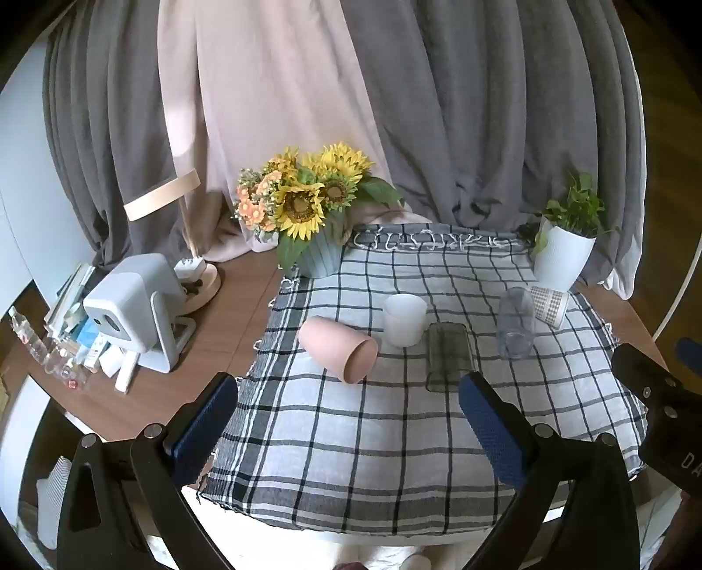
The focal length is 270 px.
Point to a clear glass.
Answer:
(516, 322)

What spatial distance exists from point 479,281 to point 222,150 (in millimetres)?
652

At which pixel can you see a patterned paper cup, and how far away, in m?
(548, 305), 0.391 m

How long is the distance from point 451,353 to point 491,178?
1.337 ft

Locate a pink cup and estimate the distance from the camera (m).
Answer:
[336,348], 0.355 m

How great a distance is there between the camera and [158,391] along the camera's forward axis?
1.255ft

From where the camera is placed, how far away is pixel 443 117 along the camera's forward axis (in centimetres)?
45.1

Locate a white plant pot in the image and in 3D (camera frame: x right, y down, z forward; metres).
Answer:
[561, 259], at (0.448, -0.081, 0.432)

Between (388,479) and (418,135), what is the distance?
60.8 cm

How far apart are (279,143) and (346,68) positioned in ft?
0.77

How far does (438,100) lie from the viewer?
42.8 cm

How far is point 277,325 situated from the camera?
487mm

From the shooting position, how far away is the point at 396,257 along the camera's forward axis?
2.068ft

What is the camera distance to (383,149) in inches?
23.18

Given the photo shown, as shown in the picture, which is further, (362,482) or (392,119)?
(392,119)

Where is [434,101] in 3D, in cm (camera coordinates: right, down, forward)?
(17.1, -39.0, 40.9)

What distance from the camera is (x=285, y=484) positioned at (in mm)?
269

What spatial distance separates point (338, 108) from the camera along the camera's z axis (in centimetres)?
46.0

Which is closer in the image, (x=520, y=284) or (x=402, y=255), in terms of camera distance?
(x=520, y=284)

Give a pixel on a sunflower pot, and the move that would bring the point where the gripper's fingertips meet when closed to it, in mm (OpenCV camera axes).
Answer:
(317, 259), offset (-62, -115, 425)

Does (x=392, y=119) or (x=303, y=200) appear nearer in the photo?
(x=303, y=200)

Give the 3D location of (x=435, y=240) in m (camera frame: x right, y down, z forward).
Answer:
(0.216, -0.144, 0.636)

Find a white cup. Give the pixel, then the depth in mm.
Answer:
(404, 318), 381 mm
